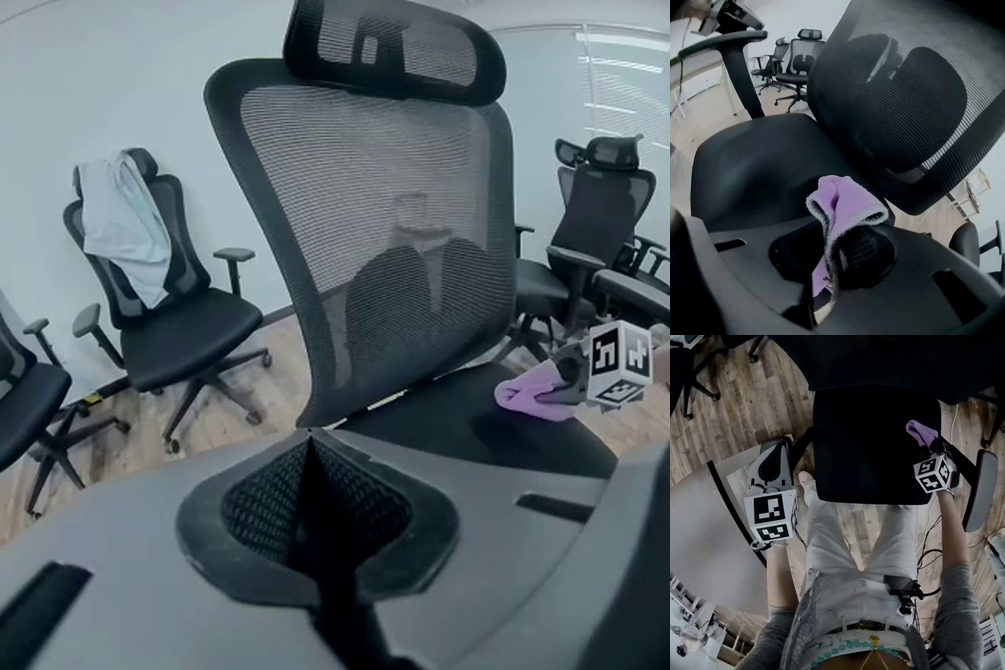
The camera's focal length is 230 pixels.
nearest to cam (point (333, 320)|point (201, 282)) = Point (333, 320).
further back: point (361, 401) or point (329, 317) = Point (361, 401).
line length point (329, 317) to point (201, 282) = 94 centimetres.
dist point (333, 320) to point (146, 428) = 115 centimetres.
